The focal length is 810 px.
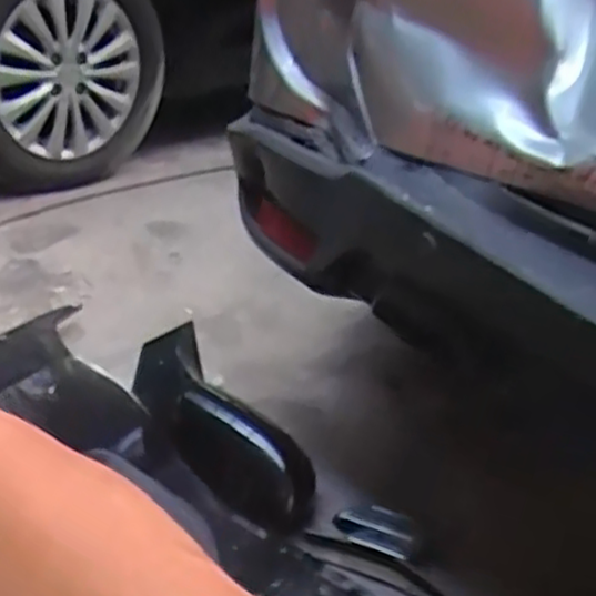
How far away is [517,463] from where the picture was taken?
1.041 metres

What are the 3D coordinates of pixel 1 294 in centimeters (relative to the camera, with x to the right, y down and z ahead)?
(-54.3, -0.6, 146.3)

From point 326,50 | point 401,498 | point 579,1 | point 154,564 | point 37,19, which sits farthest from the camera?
point 37,19

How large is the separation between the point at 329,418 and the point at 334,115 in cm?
50.8

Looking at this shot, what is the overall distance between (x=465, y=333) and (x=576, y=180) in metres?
0.158

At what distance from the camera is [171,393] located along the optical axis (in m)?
1.097

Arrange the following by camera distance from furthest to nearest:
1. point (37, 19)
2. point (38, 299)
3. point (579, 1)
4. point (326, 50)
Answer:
point (37, 19) → point (38, 299) → point (326, 50) → point (579, 1)

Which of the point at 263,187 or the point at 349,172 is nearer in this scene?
the point at 349,172

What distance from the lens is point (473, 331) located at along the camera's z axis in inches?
26.31

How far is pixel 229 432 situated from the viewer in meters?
1.047

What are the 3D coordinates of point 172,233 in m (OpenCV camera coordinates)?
(-0.285, -0.146, 1.827)

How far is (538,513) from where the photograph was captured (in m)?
0.967

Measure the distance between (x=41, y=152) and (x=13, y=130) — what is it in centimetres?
7.9

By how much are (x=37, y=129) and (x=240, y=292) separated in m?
0.632

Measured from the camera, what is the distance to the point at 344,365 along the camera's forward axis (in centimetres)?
138.9

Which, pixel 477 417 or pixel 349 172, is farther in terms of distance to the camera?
pixel 477 417

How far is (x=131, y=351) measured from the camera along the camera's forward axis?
4.535 ft

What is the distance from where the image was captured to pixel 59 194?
184.3cm

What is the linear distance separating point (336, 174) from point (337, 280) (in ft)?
0.346

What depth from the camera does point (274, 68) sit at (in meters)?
1.001

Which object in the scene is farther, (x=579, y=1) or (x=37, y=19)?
(x=37, y=19)

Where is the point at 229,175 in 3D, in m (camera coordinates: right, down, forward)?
(-0.172, -0.305, 2.008)

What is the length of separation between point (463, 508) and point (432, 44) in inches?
22.44
